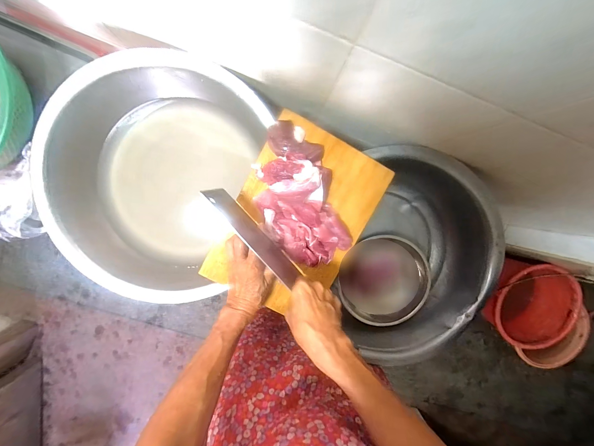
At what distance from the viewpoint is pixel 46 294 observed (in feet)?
3.588

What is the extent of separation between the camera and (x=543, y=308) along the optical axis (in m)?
1.024

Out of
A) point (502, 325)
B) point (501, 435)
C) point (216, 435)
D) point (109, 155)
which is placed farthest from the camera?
point (501, 435)

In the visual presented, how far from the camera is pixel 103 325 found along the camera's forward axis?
3.757 feet

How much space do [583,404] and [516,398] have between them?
1.178 feet

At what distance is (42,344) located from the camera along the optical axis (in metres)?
1.126

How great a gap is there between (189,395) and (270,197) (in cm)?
29.6

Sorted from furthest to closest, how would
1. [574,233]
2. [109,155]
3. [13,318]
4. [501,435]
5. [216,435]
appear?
[501,435], [13,318], [574,233], [109,155], [216,435]

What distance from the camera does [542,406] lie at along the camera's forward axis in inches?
52.58

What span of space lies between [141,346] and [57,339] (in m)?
0.369

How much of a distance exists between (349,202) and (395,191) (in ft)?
0.622

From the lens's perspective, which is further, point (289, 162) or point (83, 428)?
point (83, 428)

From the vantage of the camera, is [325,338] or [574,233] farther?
[574,233]

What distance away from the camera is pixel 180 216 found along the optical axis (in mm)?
574

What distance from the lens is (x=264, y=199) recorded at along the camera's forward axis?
448 millimetres

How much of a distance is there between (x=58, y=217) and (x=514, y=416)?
1.984 meters

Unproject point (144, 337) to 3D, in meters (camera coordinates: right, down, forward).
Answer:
(-0.681, 0.510, 1.157)

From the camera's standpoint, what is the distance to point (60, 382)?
3.758 ft

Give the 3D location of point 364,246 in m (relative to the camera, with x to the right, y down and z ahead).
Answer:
(0.161, 0.056, 0.622)

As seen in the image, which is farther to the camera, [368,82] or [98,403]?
[98,403]

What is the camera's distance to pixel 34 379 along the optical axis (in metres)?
1.116

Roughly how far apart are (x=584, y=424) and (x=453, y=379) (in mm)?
774

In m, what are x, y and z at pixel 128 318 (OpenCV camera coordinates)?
(-0.741, 0.420, 1.139)
